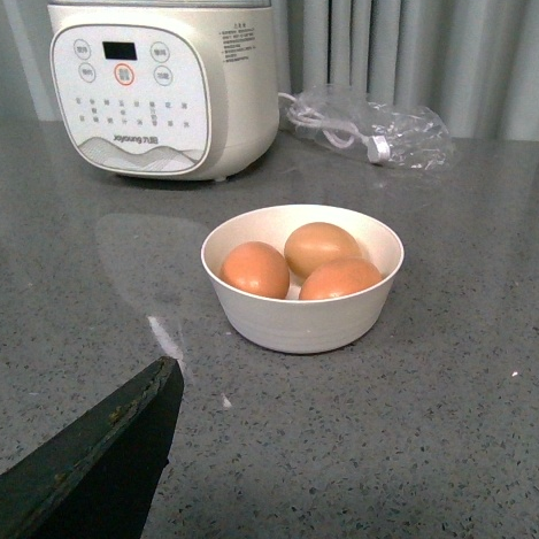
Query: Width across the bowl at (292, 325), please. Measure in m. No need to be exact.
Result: 0.10 meters
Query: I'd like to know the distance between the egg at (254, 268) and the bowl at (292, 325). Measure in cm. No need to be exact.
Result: 5 centimeters
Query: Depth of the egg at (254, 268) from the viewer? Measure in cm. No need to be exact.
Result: 26 centimeters
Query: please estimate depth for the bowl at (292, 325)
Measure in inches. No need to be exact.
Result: 9 inches
